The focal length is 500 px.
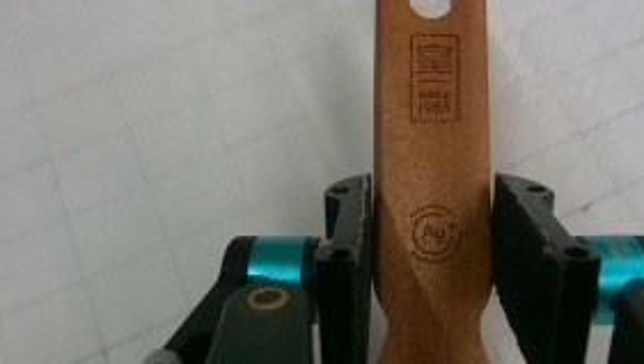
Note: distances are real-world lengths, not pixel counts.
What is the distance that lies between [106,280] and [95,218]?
1.8cm

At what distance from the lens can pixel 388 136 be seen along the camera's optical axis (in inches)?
3.66

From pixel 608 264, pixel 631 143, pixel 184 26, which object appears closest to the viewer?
pixel 608 264

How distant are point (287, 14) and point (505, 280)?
113 millimetres

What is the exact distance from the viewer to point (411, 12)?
97mm

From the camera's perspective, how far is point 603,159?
133 millimetres

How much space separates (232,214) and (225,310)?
0.248ft

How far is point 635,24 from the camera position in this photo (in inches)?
5.80

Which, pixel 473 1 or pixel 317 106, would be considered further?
pixel 317 106

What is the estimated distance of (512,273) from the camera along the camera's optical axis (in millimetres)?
82

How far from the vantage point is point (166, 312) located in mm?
134

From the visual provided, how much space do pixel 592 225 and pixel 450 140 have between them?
64mm

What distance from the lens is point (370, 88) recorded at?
0.150 m

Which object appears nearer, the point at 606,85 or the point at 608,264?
the point at 608,264

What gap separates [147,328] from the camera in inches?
5.23

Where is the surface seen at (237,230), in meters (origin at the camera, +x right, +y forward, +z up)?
(-0.023, 0.139, -0.013)

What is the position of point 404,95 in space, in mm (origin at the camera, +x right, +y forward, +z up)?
(16, 93, 16)

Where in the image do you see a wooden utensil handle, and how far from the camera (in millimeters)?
(429, 97), 93 millimeters
